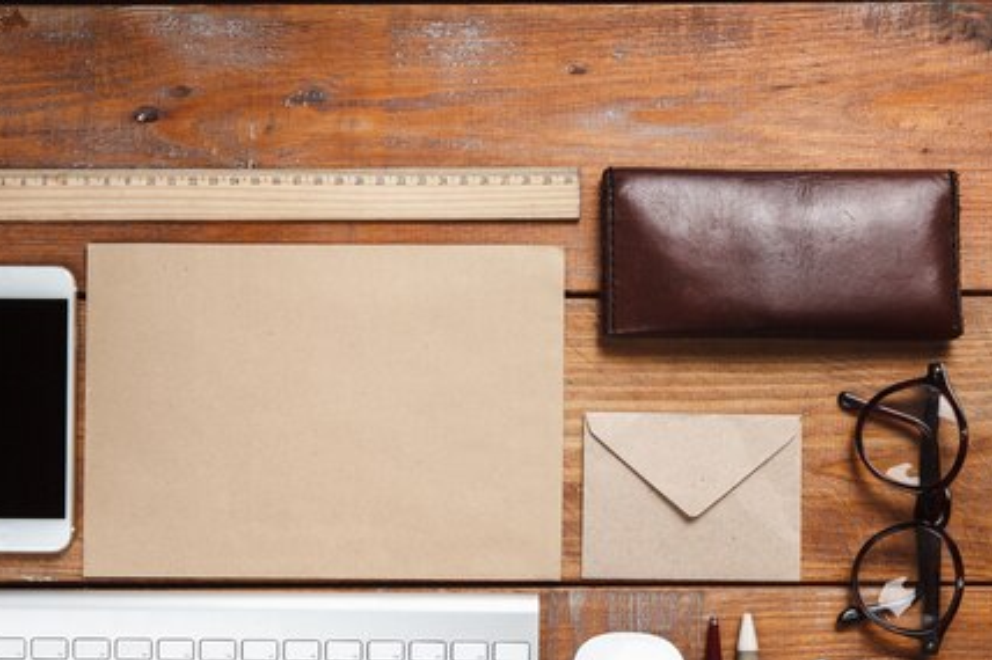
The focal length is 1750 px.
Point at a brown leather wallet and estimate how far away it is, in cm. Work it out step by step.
Location: (782, 253)
Edge pixels: (606, 248), (958, 258)
Apparent size = √((958 - 606)² + (258 - 248)²) = 352 px
True size ≈ 16.5 cm
Distance = focal length · true size / apparent size = 1750 · 16.5 / 352 = 82.0 cm
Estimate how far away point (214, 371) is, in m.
0.827
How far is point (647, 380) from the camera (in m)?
0.833
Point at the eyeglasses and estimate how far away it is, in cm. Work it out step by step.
Location: (918, 545)
Edge pixels: (907, 635), (930, 364)
Apparent size = √((930 - 907)² + (635 - 364)²) = 272 px
True size ≈ 12.9 cm
Distance = focal length · true size / apparent size = 1750 · 12.9 / 272 = 83.0 cm
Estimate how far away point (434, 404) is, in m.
0.827
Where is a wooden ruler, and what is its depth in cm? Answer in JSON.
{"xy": [260, 195], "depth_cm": 83.5}
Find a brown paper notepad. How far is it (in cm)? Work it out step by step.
Location: (325, 413)
Edge pixels: (89, 413), (562, 404)
Apparent size = √((562 - 89)² + (413 - 404)²) = 473 px
True size ≈ 22.3 cm
Distance = focal length · true size / apparent size = 1750 · 22.3 / 473 = 82.5 cm
